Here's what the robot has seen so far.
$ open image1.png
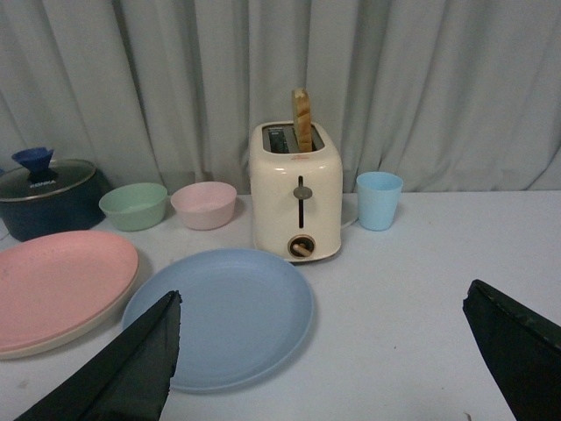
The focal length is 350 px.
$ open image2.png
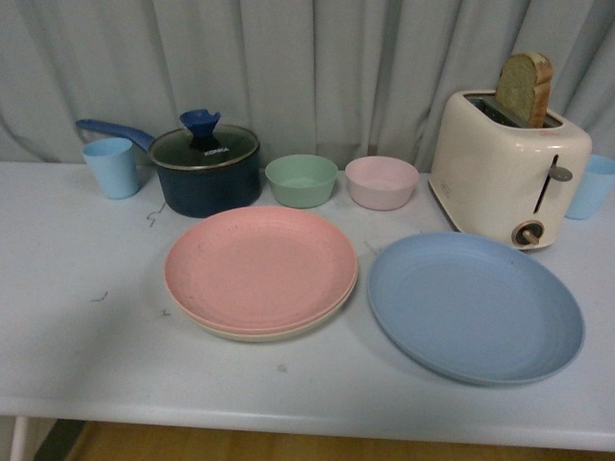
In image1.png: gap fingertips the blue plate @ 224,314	36 cm
